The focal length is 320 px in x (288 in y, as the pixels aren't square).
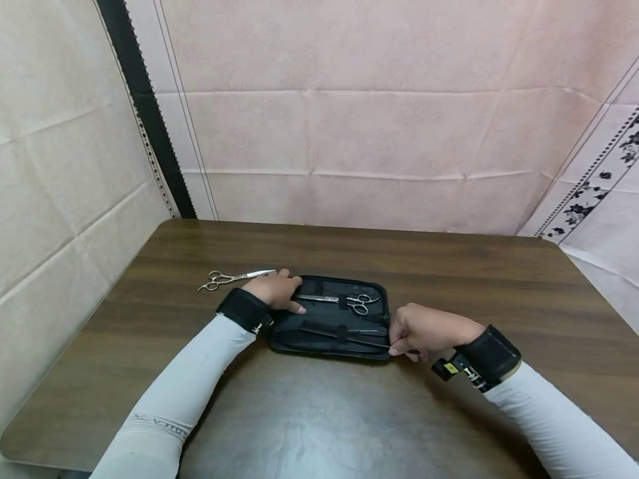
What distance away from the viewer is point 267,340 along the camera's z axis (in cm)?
54.1

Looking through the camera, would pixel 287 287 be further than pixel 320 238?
No

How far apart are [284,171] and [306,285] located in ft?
0.962

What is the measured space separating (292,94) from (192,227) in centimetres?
45.1

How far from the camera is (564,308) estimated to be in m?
0.659

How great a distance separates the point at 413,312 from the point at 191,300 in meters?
0.420

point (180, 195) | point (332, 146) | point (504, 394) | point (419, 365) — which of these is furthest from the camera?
point (180, 195)

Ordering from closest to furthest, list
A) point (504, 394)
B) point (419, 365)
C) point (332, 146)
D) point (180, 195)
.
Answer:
point (504, 394)
point (419, 365)
point (332, 146)
point (180, 195)

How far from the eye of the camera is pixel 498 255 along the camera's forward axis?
0.785 meters

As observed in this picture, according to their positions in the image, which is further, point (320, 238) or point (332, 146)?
point (320, 238)

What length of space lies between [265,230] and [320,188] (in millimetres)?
197

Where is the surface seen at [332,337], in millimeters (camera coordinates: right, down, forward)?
(22, 187, 546)

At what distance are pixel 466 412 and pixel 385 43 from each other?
0.653 m

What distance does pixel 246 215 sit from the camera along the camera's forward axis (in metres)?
0.820

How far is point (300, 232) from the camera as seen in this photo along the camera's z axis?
825 millimetres

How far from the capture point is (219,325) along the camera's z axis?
444 mm

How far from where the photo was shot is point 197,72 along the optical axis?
571 mm

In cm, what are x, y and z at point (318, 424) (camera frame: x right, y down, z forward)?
(-0.2, 29.0, 44.9)

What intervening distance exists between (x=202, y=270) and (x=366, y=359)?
0.395 meters

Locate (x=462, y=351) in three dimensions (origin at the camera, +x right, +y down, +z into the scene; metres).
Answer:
(0.189, 0.166, 0.439)

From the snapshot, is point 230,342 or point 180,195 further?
point 180,195

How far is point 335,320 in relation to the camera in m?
0.580

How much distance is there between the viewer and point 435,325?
18.18 inches
